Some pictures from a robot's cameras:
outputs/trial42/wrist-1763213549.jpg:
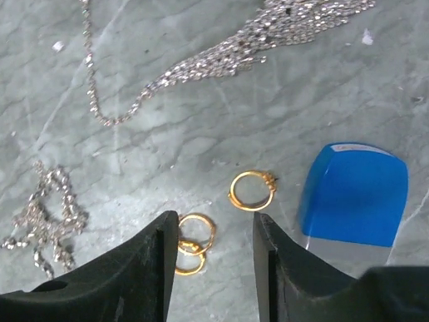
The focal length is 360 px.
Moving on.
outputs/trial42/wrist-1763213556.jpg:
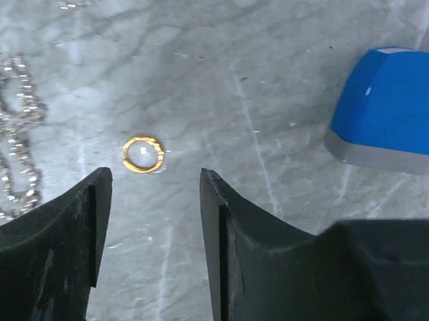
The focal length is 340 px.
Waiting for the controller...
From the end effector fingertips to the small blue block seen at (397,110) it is 107 mm.
